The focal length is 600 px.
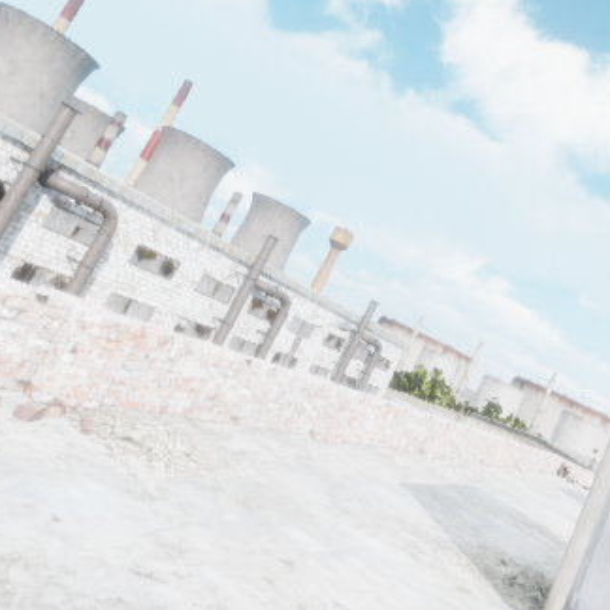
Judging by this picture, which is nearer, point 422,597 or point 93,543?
point 93,543

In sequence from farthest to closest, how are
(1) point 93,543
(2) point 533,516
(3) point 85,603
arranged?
(2) point 533,516
(1) point 93,543
(3) point 85,603

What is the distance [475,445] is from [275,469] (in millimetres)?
10499

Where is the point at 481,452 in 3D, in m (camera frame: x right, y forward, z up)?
(4.93, 16.31, -4.04)

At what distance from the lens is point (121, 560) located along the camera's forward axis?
3.51 m

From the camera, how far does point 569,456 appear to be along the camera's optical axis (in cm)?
6053

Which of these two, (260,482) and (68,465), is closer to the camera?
(68,465)

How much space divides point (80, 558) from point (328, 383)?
609cm

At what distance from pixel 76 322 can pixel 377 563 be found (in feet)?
10.4

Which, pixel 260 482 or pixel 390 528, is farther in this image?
pixel 390 528

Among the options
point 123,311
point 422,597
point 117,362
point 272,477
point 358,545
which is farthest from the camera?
point 123,311

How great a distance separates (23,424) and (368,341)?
42985 millimetres

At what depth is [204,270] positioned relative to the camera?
33.6 metres

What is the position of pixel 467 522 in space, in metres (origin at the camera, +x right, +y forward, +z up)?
(2.27, 8.19, -2.94)

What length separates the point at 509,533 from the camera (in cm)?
867

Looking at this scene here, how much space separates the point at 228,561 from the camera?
158 inches

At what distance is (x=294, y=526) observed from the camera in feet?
16.9

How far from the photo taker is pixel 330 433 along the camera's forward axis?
30.3 ft

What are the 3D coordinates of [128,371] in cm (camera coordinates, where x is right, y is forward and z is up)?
(-160, 626, -61)

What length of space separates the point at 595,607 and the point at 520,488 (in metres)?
10.7

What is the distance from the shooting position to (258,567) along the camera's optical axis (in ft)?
13.5

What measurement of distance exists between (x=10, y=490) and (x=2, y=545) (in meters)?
0.60

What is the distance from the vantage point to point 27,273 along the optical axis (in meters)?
47.0
